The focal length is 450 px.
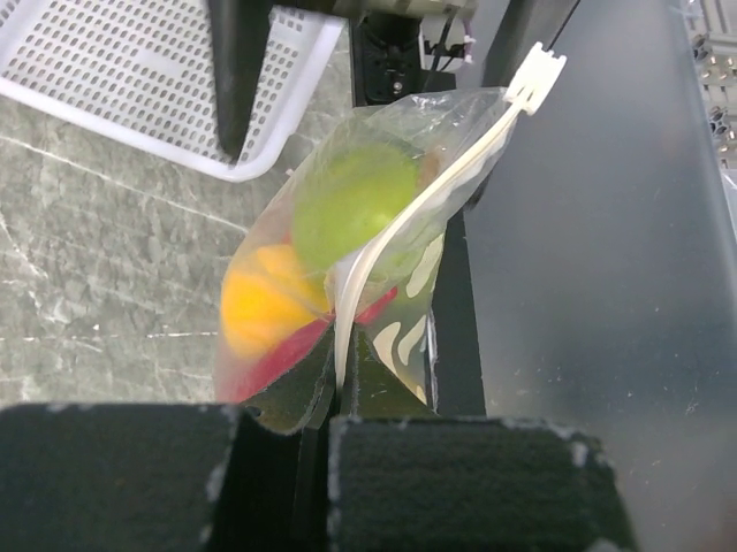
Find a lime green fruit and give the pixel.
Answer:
[351,216]

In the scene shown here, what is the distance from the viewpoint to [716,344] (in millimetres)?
544

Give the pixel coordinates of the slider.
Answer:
(536,78)

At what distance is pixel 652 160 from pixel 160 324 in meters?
0.628

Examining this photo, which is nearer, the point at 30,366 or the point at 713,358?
the point at 30,366

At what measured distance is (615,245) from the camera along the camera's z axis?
1.793ft

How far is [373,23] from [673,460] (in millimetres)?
602

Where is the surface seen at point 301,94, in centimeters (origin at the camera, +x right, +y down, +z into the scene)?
(-5.8, -16.1, 39.4)

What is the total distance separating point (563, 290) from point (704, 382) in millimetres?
205

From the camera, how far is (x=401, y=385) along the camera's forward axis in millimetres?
92

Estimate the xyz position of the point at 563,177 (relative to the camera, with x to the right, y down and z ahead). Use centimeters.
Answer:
(24.3, -12.5, 55.3)

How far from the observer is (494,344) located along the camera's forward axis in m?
0.486

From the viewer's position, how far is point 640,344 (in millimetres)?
523

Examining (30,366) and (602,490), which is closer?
(602,490)

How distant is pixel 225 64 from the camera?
0.148m

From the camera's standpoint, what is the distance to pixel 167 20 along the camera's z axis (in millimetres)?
496

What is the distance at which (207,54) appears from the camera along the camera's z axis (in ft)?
1.627

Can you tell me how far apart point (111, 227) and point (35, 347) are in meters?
0.129

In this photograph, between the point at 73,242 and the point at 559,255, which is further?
the point at 559,255
